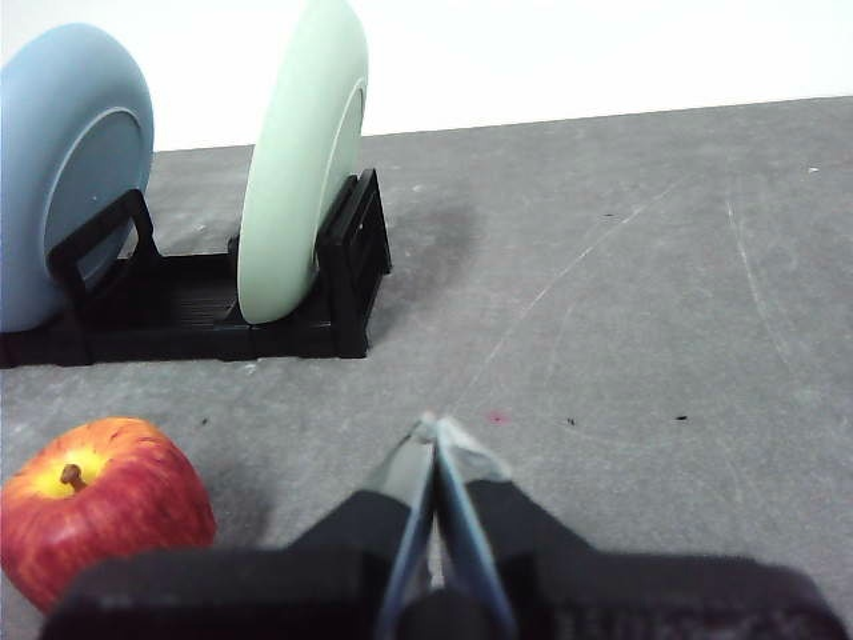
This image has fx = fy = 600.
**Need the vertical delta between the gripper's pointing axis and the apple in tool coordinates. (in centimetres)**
Down 5.8 cm

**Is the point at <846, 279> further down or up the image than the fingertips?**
Up

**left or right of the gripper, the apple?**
Left

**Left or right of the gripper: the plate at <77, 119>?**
Left

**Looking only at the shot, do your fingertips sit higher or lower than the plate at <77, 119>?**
Lower

